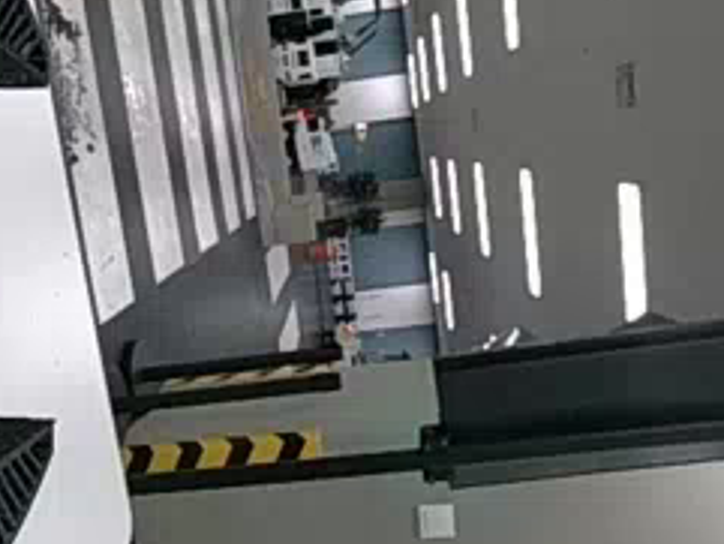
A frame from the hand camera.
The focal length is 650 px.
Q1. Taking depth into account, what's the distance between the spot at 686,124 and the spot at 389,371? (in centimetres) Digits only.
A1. 194.0

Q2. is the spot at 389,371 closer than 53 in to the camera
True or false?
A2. false

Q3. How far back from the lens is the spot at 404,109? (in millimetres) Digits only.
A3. 12232

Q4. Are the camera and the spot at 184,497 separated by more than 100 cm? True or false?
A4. true

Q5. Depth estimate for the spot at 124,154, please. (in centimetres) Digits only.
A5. 284.5

